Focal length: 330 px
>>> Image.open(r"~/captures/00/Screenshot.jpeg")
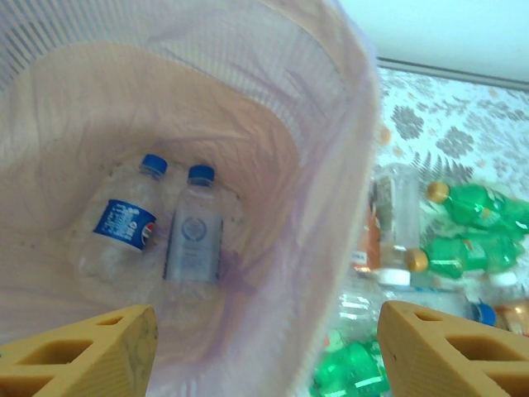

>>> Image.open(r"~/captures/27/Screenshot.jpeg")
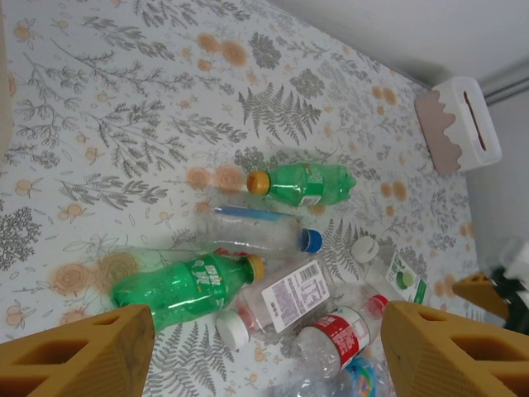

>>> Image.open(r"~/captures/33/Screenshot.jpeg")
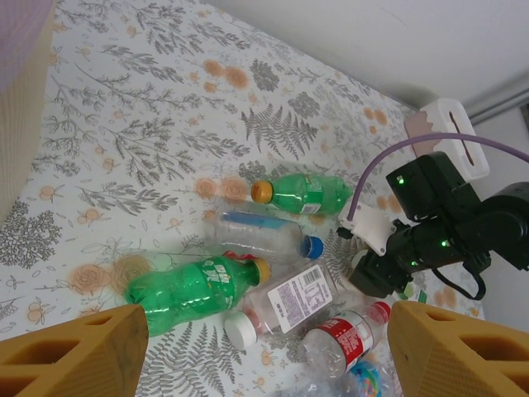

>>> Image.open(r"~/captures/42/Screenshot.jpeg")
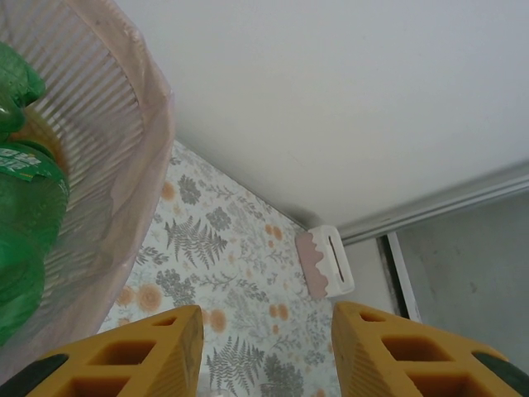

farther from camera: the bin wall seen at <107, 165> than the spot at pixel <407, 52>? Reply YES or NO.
NO
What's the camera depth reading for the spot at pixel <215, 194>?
69.9 cm
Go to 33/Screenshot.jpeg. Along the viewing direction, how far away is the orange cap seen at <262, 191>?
42.6 cm
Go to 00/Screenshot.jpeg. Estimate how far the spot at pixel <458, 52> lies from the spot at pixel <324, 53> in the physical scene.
55.3 cm
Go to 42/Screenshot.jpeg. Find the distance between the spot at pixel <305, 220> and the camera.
106.5 cm
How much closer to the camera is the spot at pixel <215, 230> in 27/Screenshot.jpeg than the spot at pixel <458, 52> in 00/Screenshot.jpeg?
21.2 cm
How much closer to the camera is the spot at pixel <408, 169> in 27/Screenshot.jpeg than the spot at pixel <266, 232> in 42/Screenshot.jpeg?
16.3 cm
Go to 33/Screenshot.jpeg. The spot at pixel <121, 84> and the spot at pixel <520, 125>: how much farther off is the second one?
40.6 cm
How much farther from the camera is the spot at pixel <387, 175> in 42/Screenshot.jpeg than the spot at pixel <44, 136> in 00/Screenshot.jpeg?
60.9 cm
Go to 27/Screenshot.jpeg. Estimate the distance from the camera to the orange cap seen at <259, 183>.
39.8 cm
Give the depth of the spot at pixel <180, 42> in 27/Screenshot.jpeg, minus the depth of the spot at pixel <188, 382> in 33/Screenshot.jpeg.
8.2 cm
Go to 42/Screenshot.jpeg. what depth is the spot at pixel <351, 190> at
92.8 cm
